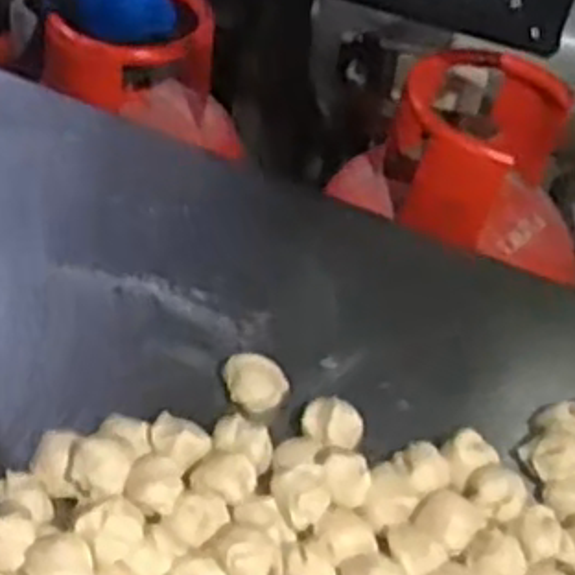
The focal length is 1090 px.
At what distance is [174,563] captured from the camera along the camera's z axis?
2.403ft

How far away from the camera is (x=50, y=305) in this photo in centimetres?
88.8

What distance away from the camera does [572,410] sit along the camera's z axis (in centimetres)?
85.9

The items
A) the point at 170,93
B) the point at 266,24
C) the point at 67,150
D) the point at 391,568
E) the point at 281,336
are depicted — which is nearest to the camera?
the point at 391,568

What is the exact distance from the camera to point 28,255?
0.942 metres

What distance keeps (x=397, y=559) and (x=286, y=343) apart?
215 mm

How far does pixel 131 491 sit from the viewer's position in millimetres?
758

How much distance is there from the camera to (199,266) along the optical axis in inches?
37.57

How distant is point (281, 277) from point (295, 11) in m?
0.678

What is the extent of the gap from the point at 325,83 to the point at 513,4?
0.531 metres

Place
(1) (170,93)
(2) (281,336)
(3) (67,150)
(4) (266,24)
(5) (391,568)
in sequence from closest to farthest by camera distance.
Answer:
(5) (391,568) → (2) (281,336) → (3) (67,150) → (1) (170,93) → (4) (266,24)

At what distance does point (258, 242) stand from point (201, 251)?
0.056 meters

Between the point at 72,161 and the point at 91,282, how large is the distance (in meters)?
0.186

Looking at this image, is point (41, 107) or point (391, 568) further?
point (41, 107)

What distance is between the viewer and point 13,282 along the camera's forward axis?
909 mm

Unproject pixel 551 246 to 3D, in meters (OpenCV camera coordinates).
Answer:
(0.290, -0.047, 1.249)

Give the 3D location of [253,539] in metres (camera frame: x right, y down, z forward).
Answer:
(-0.024, 0.165, 0.734)

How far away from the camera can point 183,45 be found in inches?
49.04

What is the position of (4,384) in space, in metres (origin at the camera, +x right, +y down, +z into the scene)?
(-0.216, 0.074, 0.823)

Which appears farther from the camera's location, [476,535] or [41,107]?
[41,107]

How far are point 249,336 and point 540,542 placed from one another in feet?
0.893

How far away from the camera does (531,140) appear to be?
4.241 ft
